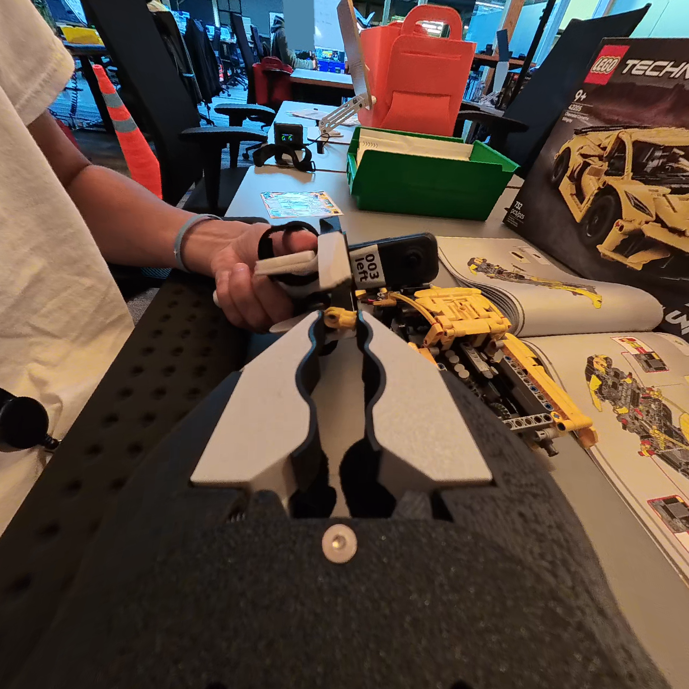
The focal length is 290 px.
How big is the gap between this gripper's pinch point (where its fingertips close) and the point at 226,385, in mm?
77

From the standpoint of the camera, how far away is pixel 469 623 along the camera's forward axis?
4.1 centimetres

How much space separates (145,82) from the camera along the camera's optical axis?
2.778 feet

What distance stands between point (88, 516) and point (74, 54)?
12.030ft

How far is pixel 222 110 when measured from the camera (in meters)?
1.17

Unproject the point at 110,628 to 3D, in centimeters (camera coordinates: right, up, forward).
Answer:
(-3.3, -4.0, 4.1)

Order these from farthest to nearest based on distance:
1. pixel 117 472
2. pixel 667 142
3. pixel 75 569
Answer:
pixel 667 142
pixel 117 472
pixel 75 569

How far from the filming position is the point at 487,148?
612 millimetres

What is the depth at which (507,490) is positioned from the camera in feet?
0.20

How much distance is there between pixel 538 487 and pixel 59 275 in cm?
34.1

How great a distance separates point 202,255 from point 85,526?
229mm

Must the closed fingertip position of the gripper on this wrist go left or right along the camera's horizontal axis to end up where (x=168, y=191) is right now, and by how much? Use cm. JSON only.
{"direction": "left", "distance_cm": 59.5}

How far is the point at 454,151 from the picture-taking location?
25.99 inches

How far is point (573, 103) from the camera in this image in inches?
17.57

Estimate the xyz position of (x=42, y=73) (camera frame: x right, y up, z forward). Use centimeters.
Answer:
(-23.2, 20.8, 22.2)

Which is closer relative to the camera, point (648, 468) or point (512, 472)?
point (512, 472)

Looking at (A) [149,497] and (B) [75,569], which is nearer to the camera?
(A) [149,497]

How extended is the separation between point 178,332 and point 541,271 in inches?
19.78

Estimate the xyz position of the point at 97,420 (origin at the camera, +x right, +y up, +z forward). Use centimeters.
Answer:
(-16.4, -5.1, 19.2)

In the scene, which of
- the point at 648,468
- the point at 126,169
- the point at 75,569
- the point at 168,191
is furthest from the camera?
the point at 126,169

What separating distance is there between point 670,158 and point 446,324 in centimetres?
39.6

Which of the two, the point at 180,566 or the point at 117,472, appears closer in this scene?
the point at 180,566

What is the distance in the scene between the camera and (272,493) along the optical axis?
0.06 m

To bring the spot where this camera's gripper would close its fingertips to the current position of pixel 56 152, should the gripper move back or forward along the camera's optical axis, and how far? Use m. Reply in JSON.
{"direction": "forward", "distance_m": 0.141}

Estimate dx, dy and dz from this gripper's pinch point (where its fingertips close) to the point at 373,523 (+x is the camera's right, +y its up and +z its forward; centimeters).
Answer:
(0.6, -4.7, -10.0)

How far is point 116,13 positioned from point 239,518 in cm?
131.4

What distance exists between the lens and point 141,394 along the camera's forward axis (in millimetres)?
209
